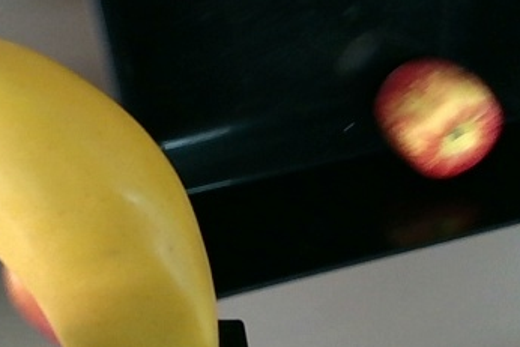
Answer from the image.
Operator: How must the apple at (439, 116) translate in the camera frame (left/right, up/down, forward/back) to arrive where the banana at (21, 149) is? Round it.
Robot: 7 inches left; 1 inch down; 10 inches back
Operator: Is a finger opening of 6.3 inches wide enough for the apple?
Robot: Yes
